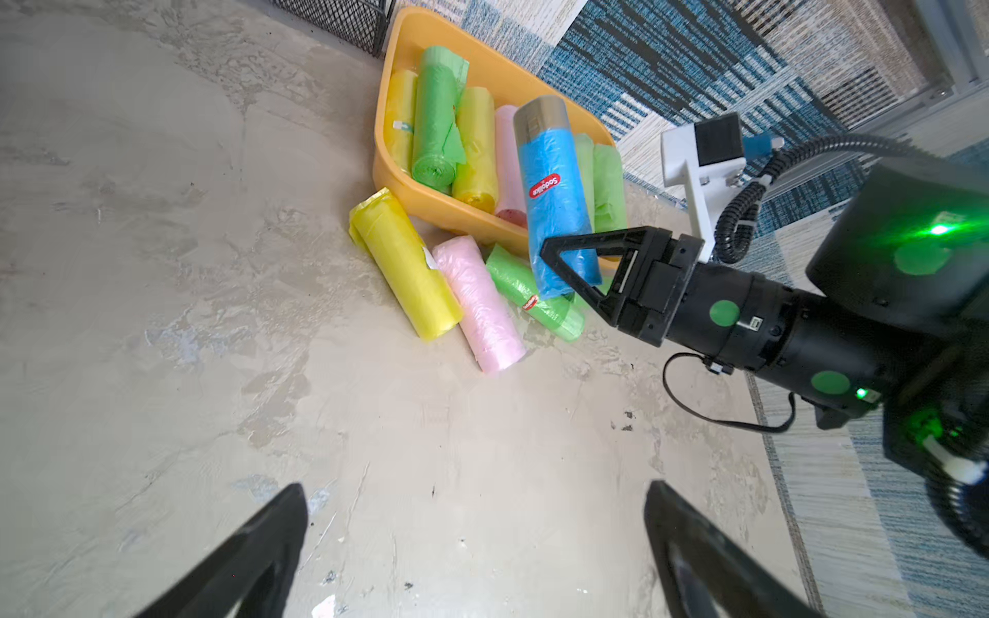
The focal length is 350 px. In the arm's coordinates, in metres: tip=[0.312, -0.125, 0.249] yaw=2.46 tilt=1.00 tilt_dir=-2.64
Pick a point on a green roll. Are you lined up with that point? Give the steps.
Green roll: pixel (551, 316)
Going straight down, the gripper lands at: (334, 476)
Offset right in the image ≈ 0.207 m
Offset up in the image ≈ 0.155 m
Image right, in the arm's axes = (cos(yaw), sin(yaw)) = (cos(2.46), sin(2.46)) = (-0.777, 0.630)
Image up, in the arm's axes = (-sin(yaw), cos(yaw)) = (-0.630, -0.777)
Move = offset right * image right + offset up * image up = 0.207 * (-0.777, 0.630) + 0.155 * (-0.630, -0.777) = (-0.258, 0.010) m
Target = tip + move = (0.312, -0.125) + (-0.258, 0.010) = (0.054, -0.115) m
Length of the move = sqrt((-0.258)^2 + 0.010^2) = 0.258 m
Lined up (within 0.02 m)? 0.258 >= 0.02, so no
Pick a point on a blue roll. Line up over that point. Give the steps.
Blue roll: pixel (559, 203)
Going straight down, the gripper lands at: (334, 476)
Offset right in the image ≈ 0.119 m
Offset up in the image ≈ 0.191 m
Image right, in the arm's axes = (cos(yaw), sin(yaw)) = (cos(2.46), sin(2.46)) = (-0.777, 0.630)
Image up, in the arm's axes = (-sin(yaw), cos(yaw)) = (-0.630, -0.777)
Move = offset right * image right + offset up * image up = 0.119 * (-0.777, 0.630) + 0.191 * (-0.630, -0.777) = (-0.213, -0.073) m
Target = tip + move = (0.312, -0.125) + (-0.213, -0.073) = (0.099, -0.198) m
Length of the move = sqrt((-0.213)^2 + (-0.073)^2) = 0.225 m
Lined up to begin with (within 0.02 m)? 0.225 >= 0.02, so no
